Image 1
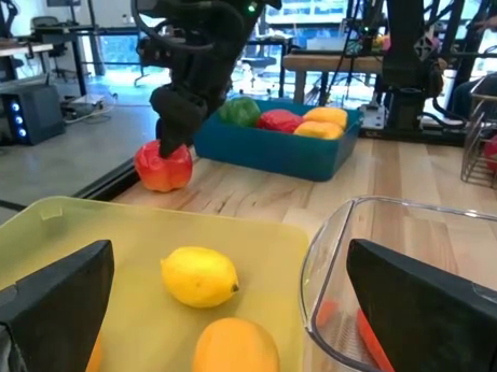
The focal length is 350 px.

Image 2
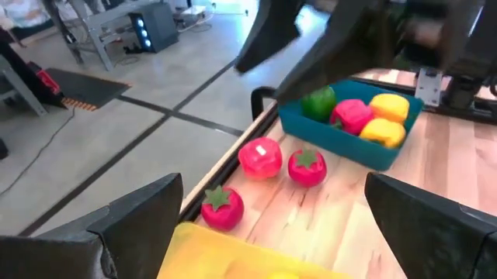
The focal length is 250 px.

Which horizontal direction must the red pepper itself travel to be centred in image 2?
left
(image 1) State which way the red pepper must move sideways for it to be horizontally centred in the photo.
right
